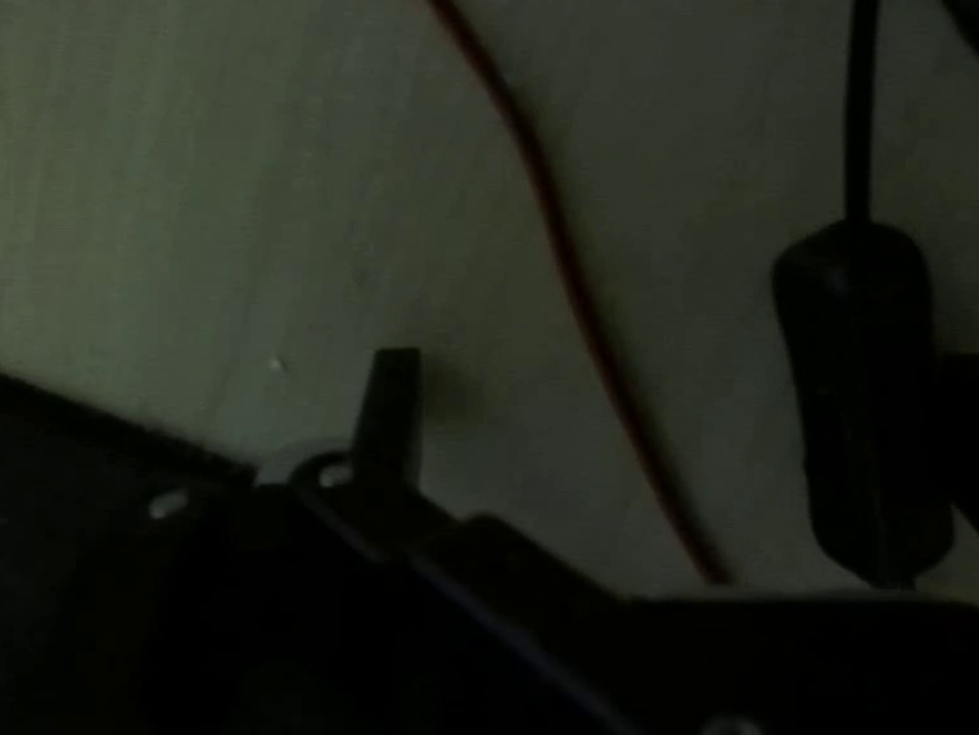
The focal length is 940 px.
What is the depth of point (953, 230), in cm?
15.0
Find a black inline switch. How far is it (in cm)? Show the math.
Position in the image: (847, 276)
Endpoints: (801, 416), (932, 394)
Span in pixels = √((932 - 801)² + (416 - 394)²) = 133 px
True span ≈ 1.9 cm
Depth = focal length · true span / span in pixels = 940 · 1.9 / 133 = 13.4 cm
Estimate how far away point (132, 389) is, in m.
0.158
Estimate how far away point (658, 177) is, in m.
0.147
